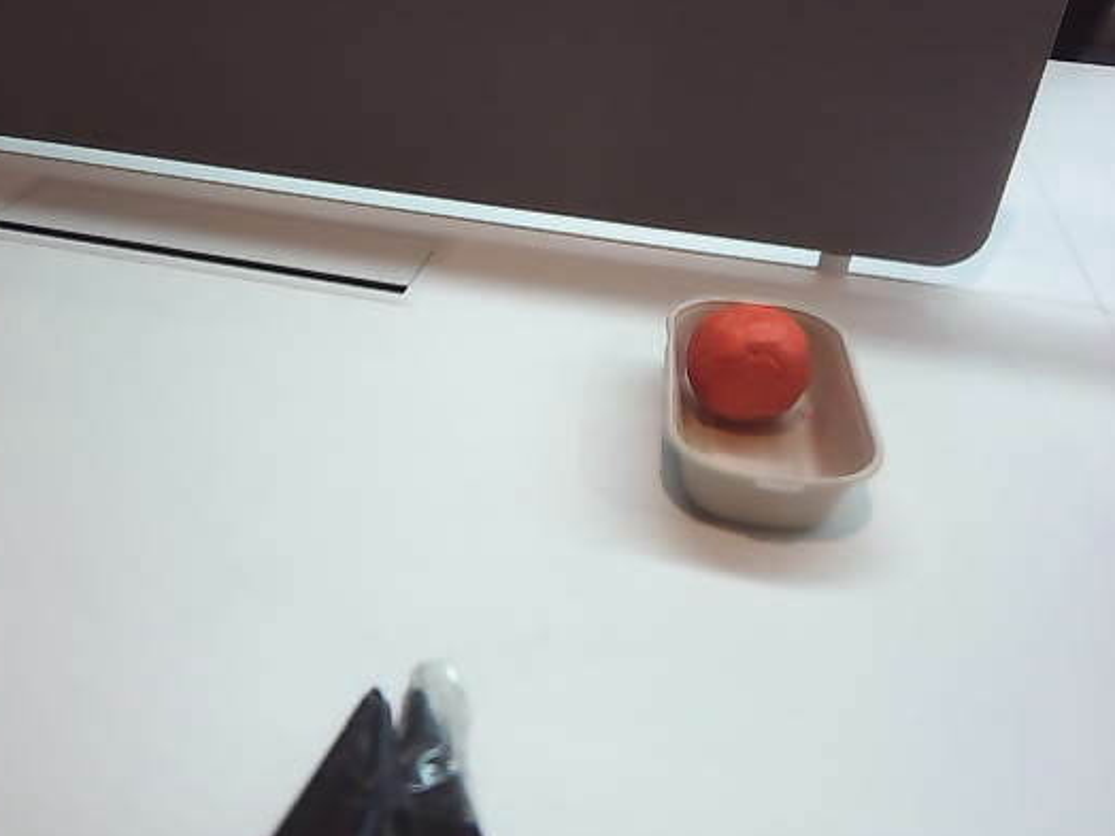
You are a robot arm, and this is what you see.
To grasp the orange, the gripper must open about 3 inches.
